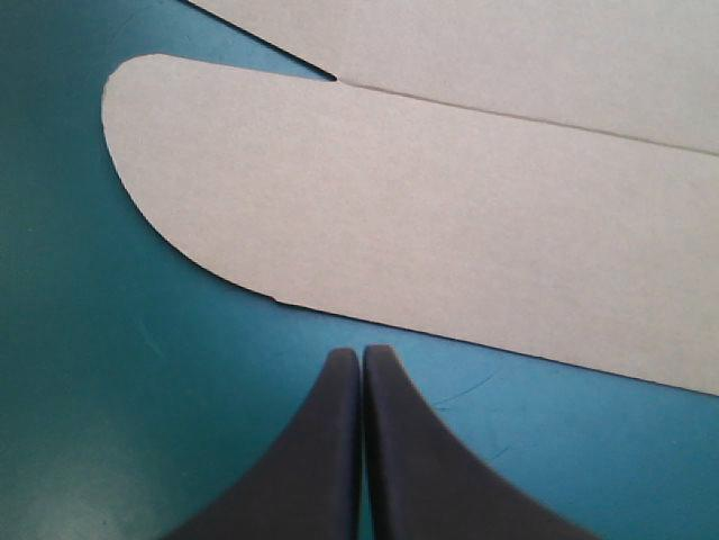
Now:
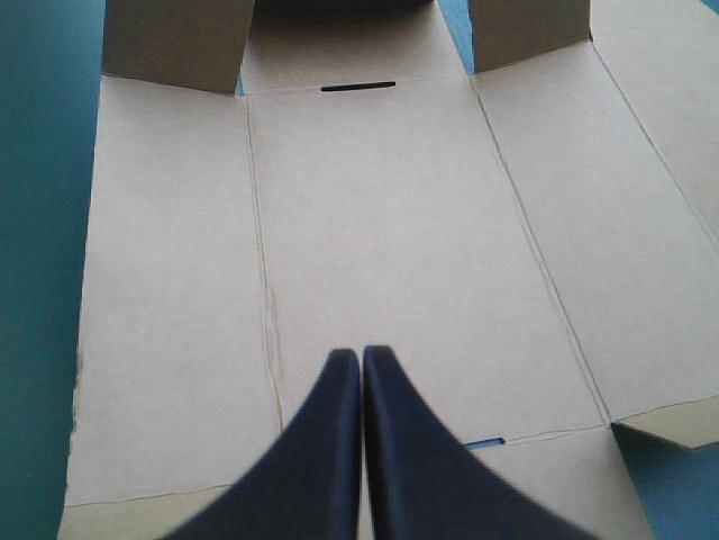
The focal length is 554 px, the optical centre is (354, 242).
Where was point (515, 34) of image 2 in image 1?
out of view
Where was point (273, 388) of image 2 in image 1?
[291, 172]
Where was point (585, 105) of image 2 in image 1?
out of view
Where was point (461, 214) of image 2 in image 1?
out of view
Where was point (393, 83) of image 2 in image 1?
out of view
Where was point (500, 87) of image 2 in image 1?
out of view
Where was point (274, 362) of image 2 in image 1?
[292, 140]
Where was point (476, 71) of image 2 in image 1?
out of view
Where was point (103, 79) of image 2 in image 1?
out of view
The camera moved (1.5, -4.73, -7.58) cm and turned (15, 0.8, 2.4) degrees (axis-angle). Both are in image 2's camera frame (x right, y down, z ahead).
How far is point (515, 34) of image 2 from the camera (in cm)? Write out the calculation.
In image 1: out of view, so can't triangulate
Depth ≈ 45.5 cm
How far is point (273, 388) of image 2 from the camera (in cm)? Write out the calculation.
In image 1: (291, 172)
Lens distortion: small
Corrected for the turn = (291, 172) rotated by (-15, -0.8, -2.4) degrees = (283, 321)
Shift in y = 321 − 388 = -67 px
Pixels from centre = 321 − 242 = 79 px
Depth = (focal length × move down − pixels from centre × move ahead) / shift = (554 × (-4.73) − 79 × (-7.58)) / (-67) = (-2620.42 − (-598.82)) / (-67) = -2021.6 / (-67) = 30.2 cm
